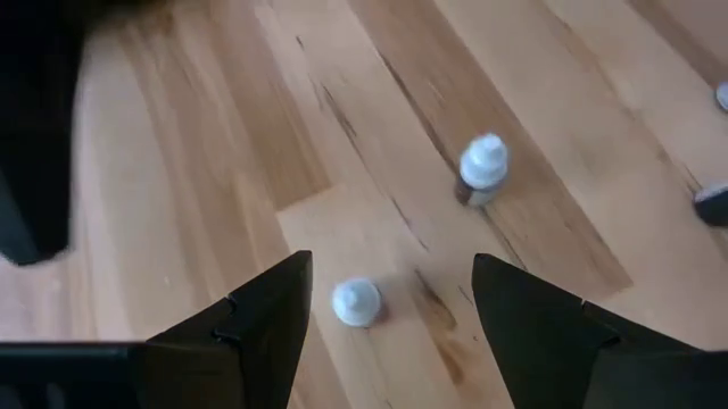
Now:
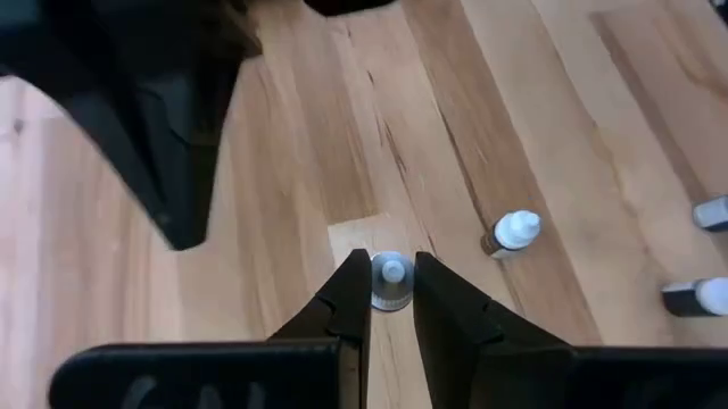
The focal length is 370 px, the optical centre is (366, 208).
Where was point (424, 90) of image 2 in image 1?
[361, 39]
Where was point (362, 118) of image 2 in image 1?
[297, 87]
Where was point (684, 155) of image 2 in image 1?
[689, 32]
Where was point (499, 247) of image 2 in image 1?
[470, 189]
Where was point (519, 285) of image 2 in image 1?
[510, 232]
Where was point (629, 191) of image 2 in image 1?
[627, 91]
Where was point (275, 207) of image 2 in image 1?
[217, 205]
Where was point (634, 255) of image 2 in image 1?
[649, 165]
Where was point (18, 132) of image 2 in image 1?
out of view
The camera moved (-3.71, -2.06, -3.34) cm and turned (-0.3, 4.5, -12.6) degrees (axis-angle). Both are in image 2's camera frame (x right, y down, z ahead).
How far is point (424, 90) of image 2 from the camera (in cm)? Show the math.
Same point in image 1: (361, 39)
Lens distortion: small
Without the rotation = (361, 39) rotated by (0.3, -4.5, 12.6) degrees = (369, 36)
Parallax in x = 369 - 424 = -55 px
Pixels from centre = 369 - 366 = 3 px
Depth = (focal length * move right - pixels from centre * move ahead) / parallax = (370 * (-3.71) - 3 * (-3.34)) / (-55) = (-1372.7 - (-10.02)) / (-55) = -1362.68 / (-55) = 24.8 cm
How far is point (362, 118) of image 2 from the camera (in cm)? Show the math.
Same point in image 1: (297, 87)
Lens distortion: small
Without the rotation = (297, 87) rotated by (0.3, -4.5, 12.6) degrees = (296, 67)
Parallax in x = 296 - 362 = -66 px
Pixels from centre = 296 - 366 = -70 px
Depth = (focal length * move right - pixels from centre * move ahead) / parallax = (370 * (-3.71) - (-70) * (-3.34)) / (-66) = (-1372.7 - 233.8) / (-66) = -1606.5 / (-66) = 24.3 cm
